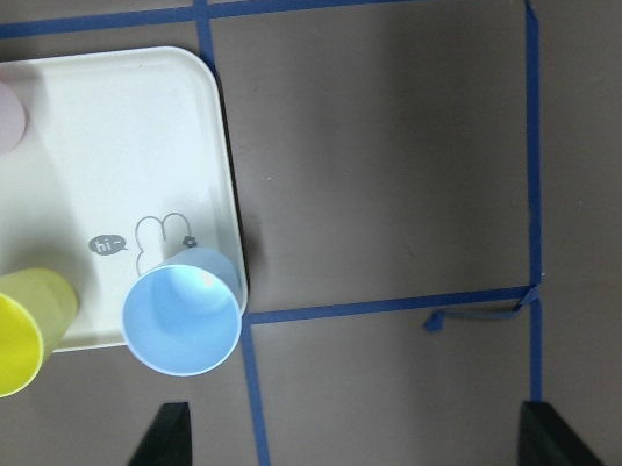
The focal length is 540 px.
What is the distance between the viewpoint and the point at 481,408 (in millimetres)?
465

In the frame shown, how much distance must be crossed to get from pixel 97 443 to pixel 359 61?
0.380 m

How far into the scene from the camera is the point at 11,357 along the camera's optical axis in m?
0.390

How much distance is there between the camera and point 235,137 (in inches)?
15.97

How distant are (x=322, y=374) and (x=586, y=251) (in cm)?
23.8

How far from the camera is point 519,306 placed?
0.444 m

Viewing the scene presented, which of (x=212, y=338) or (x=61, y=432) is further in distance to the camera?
(x=61, y=432)

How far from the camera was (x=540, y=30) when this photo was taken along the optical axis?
1.287ft

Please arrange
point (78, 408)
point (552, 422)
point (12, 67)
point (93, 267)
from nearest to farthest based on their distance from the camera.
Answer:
point (552, 422)
point (12, 67)
point (93, 267)
point (78, 408)

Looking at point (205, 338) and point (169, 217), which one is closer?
point (205, 338)

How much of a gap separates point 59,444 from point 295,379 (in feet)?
0.680

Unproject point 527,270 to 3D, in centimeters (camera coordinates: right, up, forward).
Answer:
(17.5, -3.0, 43.6)

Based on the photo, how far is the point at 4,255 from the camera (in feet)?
1.378

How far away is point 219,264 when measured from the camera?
0.385 metres

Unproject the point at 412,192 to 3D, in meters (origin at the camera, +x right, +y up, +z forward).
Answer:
(0.079, 0.032, 0.419)

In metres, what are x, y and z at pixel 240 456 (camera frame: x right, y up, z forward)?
(-0.061, -0.192, 0.469)

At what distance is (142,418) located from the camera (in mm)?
458

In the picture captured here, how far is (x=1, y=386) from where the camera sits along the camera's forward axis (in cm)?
36.5

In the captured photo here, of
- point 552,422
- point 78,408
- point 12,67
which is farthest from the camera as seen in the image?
point 78,408

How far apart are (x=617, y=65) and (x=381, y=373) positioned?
304 mm

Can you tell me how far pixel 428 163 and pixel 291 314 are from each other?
0.534 ft

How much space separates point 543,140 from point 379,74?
0.137 m

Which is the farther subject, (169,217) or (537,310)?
(537,310)
